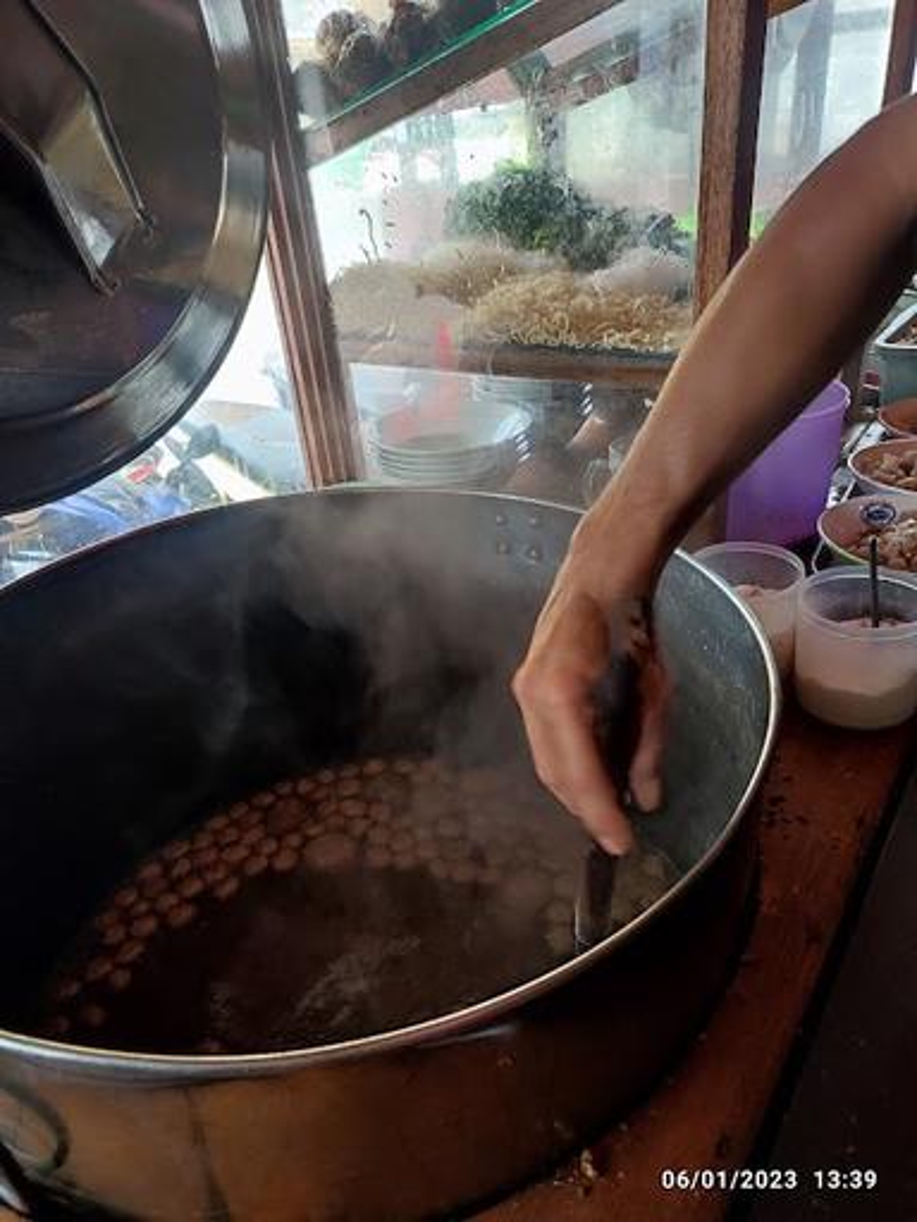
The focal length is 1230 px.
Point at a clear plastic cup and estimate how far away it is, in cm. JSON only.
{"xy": [762, 590], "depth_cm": 110.6}
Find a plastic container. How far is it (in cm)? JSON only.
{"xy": [791, 476], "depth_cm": 122.4}
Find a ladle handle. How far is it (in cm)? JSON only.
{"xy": [619, 767], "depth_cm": 74.4}
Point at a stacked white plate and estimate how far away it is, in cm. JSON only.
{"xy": [447, 442], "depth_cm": 128.0}
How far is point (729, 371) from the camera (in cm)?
74.4
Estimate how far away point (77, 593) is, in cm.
102.9
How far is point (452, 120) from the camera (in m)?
1.172
